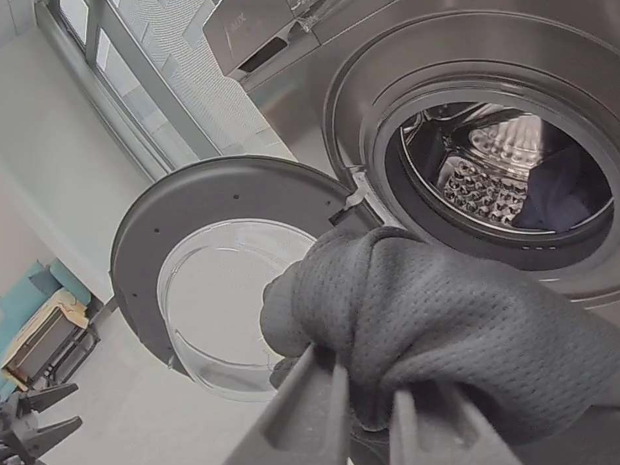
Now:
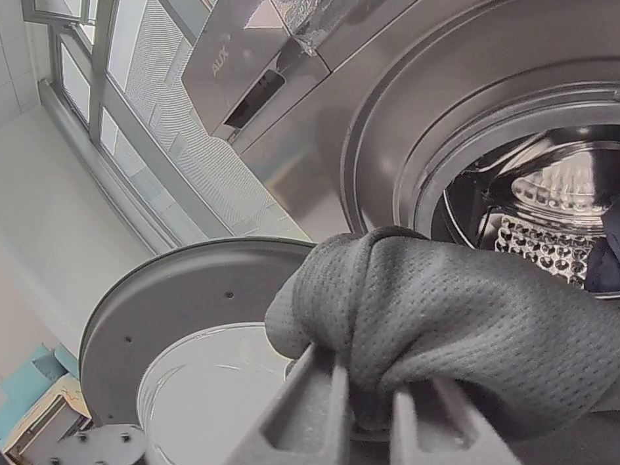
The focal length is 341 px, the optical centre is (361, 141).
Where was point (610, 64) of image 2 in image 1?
[503, 67]
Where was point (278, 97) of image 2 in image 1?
[281, 56]
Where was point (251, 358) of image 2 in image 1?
[248, 240]
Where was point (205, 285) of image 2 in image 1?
[218, 189]
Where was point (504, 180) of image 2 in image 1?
[464, 129]
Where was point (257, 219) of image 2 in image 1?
[248, 143]
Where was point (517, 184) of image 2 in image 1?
[475, 134]
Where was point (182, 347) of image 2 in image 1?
[197, 237]
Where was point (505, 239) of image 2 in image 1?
[458, 178]
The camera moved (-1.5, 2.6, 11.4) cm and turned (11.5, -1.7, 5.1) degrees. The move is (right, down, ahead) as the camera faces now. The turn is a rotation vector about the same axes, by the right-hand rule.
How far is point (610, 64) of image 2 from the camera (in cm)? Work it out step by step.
In image 1: (503, 67)
Lens distortion: too large to triangulate
Estimated depth ≈ 16.5 cm
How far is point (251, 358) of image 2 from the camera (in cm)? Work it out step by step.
In image 1: (248, 240)
Lens distortion: too large to triangulate
Estimated depth ≈ 29.3 cm
